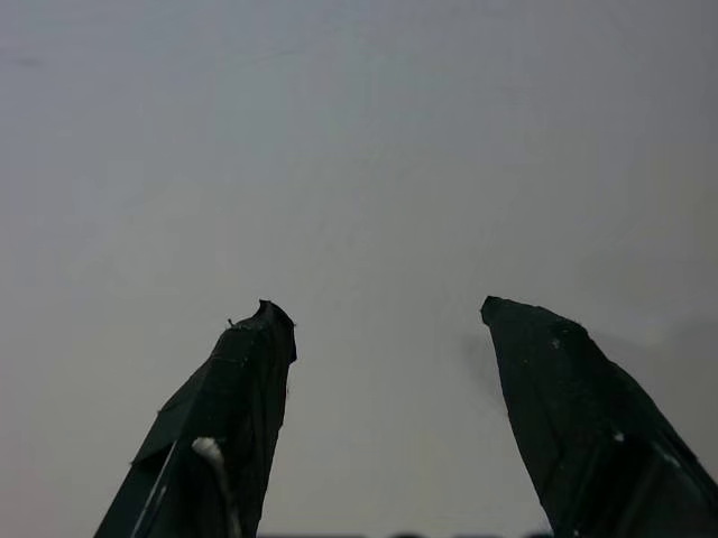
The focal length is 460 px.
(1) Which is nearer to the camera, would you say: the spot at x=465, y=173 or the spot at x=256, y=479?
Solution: The spot at x=256, y=479.
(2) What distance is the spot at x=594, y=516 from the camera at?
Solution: Approx. 7 cm.
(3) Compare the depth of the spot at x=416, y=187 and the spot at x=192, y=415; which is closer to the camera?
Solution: The spot at x=192, y=415.
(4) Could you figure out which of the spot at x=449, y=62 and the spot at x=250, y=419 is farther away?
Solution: The spot at x=449, y=62.
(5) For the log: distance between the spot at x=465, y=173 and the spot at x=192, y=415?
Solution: Approx. 14 cm.
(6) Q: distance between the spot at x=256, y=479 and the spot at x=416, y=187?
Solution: Approx. 13 cm.
